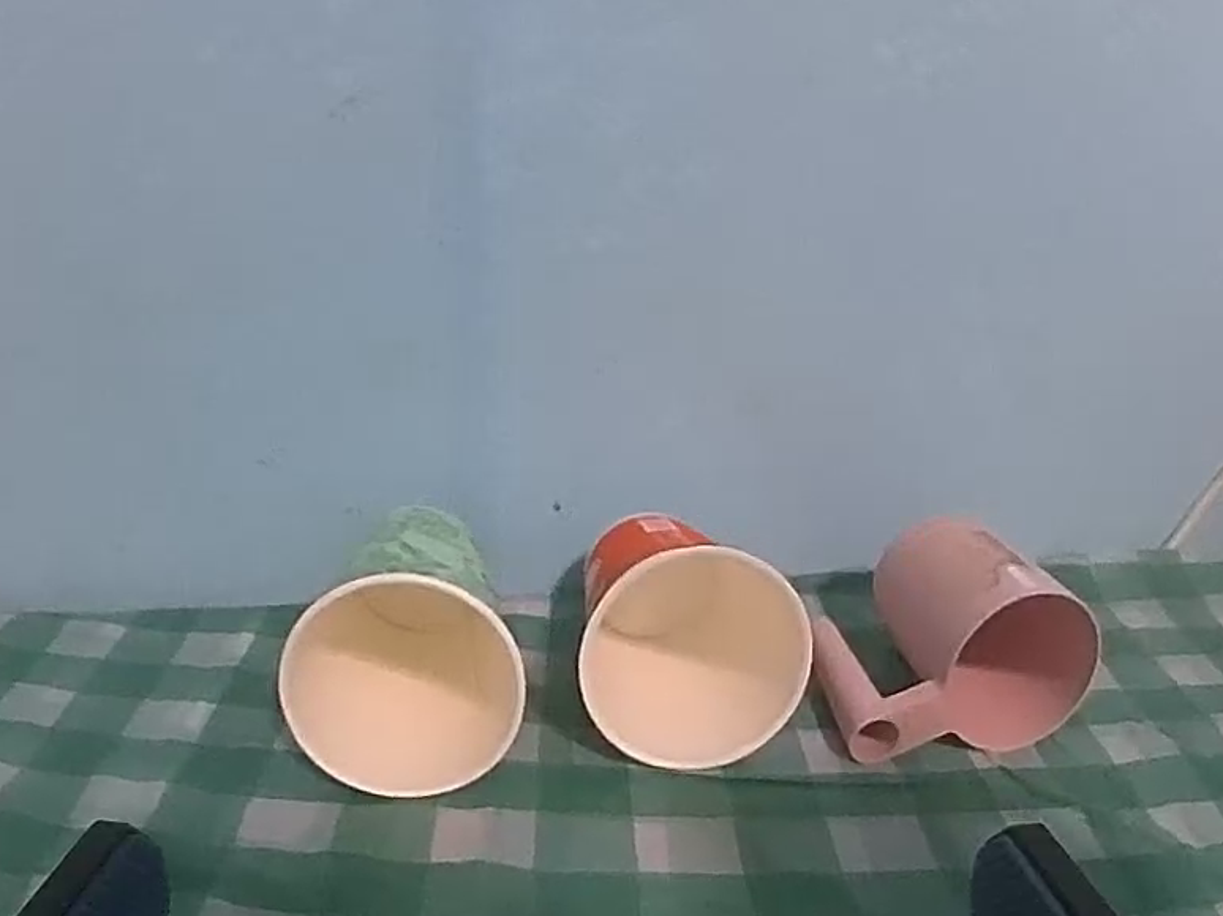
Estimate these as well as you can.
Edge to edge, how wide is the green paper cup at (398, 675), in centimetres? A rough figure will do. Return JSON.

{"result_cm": 9}

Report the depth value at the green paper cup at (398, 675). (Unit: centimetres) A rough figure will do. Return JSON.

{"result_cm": 38}

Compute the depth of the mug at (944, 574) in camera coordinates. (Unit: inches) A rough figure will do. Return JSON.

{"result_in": 15}

